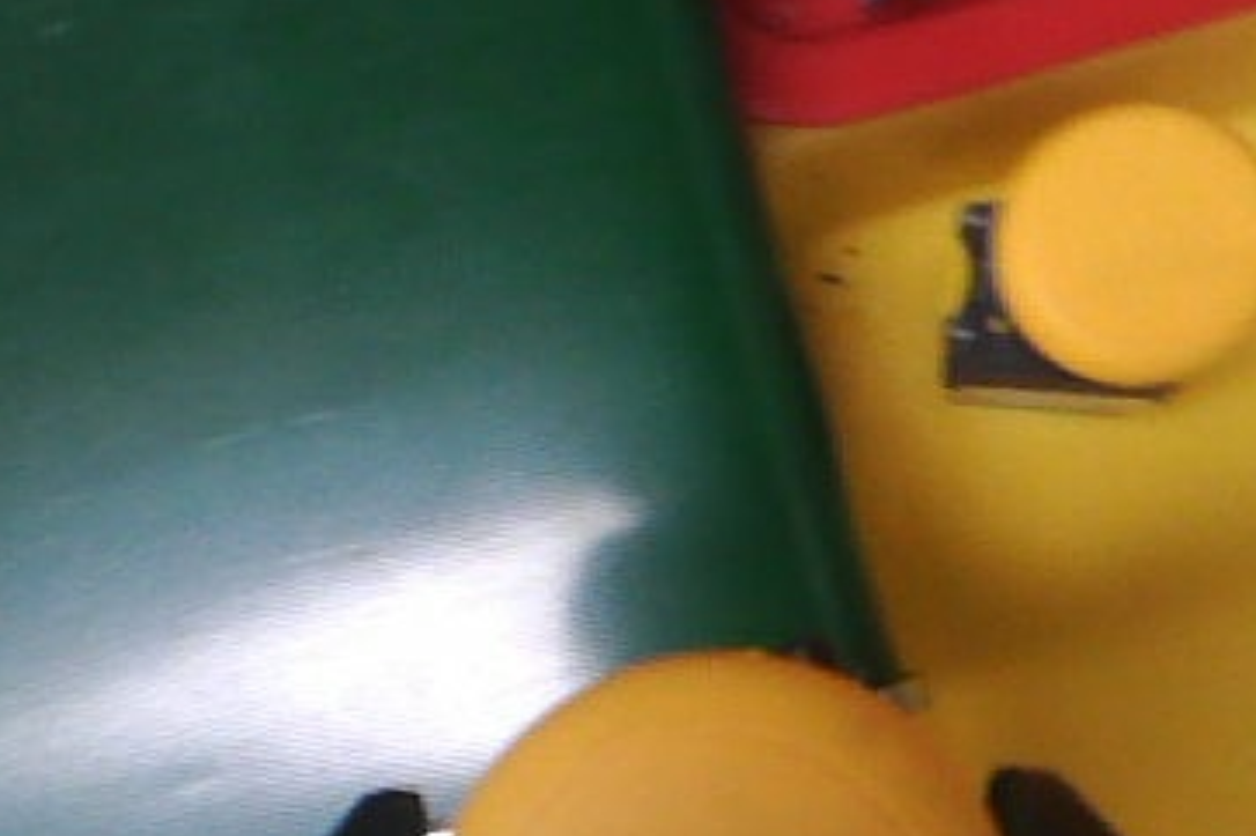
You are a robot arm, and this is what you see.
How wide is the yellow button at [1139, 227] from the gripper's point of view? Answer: 0.037 meters
